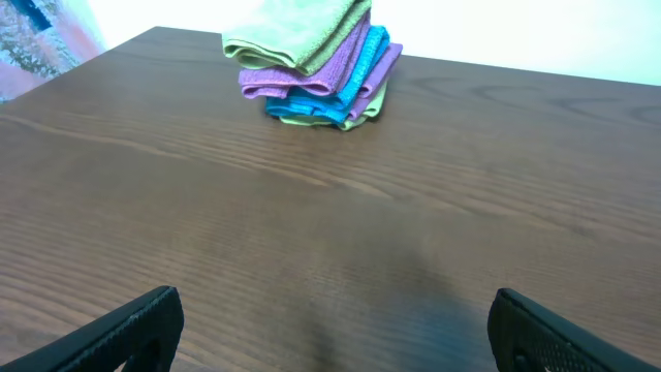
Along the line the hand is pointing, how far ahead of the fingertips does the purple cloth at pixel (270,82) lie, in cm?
It's 29 cm.

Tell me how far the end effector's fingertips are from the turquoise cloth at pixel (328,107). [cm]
Around 30 cm to the turquoise cloth at pixel (328,107).

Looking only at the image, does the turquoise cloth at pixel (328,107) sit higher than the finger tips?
Yep.

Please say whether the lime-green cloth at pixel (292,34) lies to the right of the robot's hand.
nope

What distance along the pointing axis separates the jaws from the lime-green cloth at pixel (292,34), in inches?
Roughly 11 in.

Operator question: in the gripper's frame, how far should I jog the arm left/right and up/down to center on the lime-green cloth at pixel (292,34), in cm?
The in-plane displacement from the gripper axis to the lime-green cloth at pixel (292,34) amounts to 4 cm to the left and 6 cm up.

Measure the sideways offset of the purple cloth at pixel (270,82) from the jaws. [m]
Something like 0.06 m to the left.

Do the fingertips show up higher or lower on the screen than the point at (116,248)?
The fingertips are lower in the picture.

